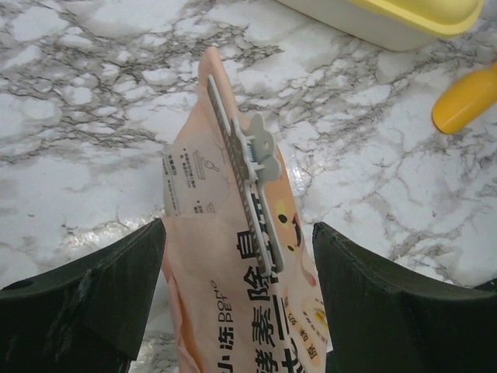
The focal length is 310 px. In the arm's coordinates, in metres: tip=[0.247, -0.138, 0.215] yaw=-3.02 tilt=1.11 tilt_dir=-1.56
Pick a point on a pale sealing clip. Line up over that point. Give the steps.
Pale sealing clip: pixel (251, 147)
Going straight down, the gripper lands at: (220, 237)
Gap right in the picture ≈ 0.014 m
Gap up in the picture ≈ 0.056 m
Picture right, in the arm's axes = (cos(yaw), sin(yaw)) = (cos(-3.02), sin(-3.02)) = (-0.993, -0.121)
Picture up, in the arm's axes = (-sin(yaw), cos(yaw)) = (0.121, -0.993)
Move = gap right × picture right + gap up × picture up = 0.014 × (-0.993, -0.121) + 0.056 × (0.121, -0.993) = (-0.007, -0.057) m
Target = tip + move = (0.247, -0.138) + (-0.007, -0.057) = (0.240, -0.195) m
Length of the move = √((-0.007)² + (-0.057)²) = 0.057 m
Lined up before moving (within 0.02 m)? 0.057 ≥ 0.02, so no
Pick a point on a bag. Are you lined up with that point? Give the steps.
Bag: pixel (245, 316)
Going straight down, the gripper lands at: (220, 237)
Gap right in the picture ≈ 0.019 m
Gap up in the picture ≈ -0.053 m
Picture right, in the arm's axes = (cos(yaw), sin(yaw)) = (cos(-3.02), sin(-3.02)) = (-0.993, -0.121)
Picture up, in the arm's axes = (-sin(yaw), cos(yaw)) = (0.121, -0.993)
Move = gap right × picture right + gap up × picture up = 0.019 × (-0.993, -0.121) + (-0.053) × (0.121, -0.993) = (-0.025, 0.050) m
Target = tip + move = (0.247, -0.138) + (-0.025, 0.050) = (0.222, -0.088) m
Length of the move = √((-0.025)² + 0.050²) = 0.056 m
Lined up (within 0.02 m)? 0.056 ≥ 0.02, so no
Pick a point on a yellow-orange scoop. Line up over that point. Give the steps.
Yellow-orange scoop: pixel (474, 93)
Going straight down, the gripper lands at: (220, 237)
Gap right in the picture ≈ 0.363 m
Gap up in the picture ≈ 0.211 m
Picture right, in the arm's axes = (cos(yaw), sin(yaw)) = (cos(-3.02), sin(-3.02)) = (-0.993, -0.121)
Picture up, in the arm's axes = (-sin(yaw), cos(yaw)) = (0.121, -0.993)
Move = gap right × picture right + gap up × picture up = 0.363 × (-0.993, -0.121) + 0.211 × (0.121, -0.993) = (-0.335, -0.253) m
Target = tip + move = (0.247, -0.138) + (-0.335, -0.253) = (-0.088, -0.391) m
Length of the move = √((-0.335)² + (-0.253)²) = 0.420 m
Lined up before moving (within 0.02 m)? 0.420 ≥ 0.02, so no
